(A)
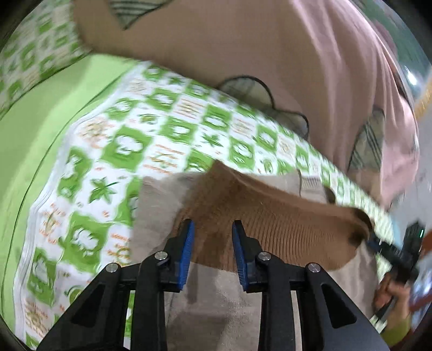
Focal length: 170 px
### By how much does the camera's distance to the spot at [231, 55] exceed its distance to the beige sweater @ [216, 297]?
The depth offset of the spot at [231, 55] relative to the beige sweater @ [216, 297] is 8.9 cm.

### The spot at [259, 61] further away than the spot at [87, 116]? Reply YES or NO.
YES

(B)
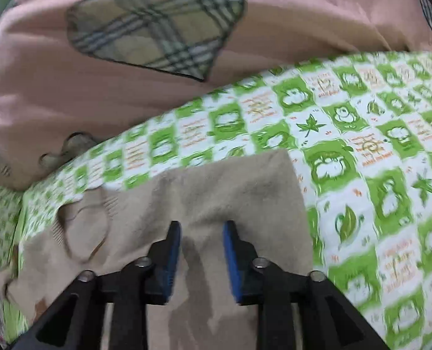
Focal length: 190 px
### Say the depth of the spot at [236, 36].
Seen from the camera, the spot at [236, 36] lies at a depth of 16.0 cm.

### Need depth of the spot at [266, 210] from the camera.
From the viewpoint of this photo, the spot at [266, 210] is 12.0 cm away.

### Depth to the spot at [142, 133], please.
The spot at [142, 133] has a depth from the camera of 22.2 cm.

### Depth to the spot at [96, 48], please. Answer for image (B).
Seen from the camera, the spot at [96, 48] lies at a depth of 14.0 cm.

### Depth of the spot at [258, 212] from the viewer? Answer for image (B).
The spot at [258, 212] appears at a camera distance of 12.1 cm.

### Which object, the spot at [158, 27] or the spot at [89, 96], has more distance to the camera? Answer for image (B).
Of the spot at [158, 27] and the spot at [89, 96], the camera is farther from the spot at [89, 96].

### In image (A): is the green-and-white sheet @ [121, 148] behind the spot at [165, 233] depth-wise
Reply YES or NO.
YES

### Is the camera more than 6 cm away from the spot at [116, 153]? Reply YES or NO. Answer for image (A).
YES

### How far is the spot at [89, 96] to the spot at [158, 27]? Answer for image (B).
The spot at [89, 96] and the spot at [158, 27] are 11.7 cm apart.

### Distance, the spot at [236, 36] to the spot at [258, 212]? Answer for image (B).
Going straight from the spot at [236, 36] to the spot at [258, 212] covers 17.0 cm.

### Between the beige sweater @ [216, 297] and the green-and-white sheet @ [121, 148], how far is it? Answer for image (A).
Straight-line distance, the green-and-white sheet @ [121, 148] to the beige sweater @ [216, 297]: 16.2 cm.

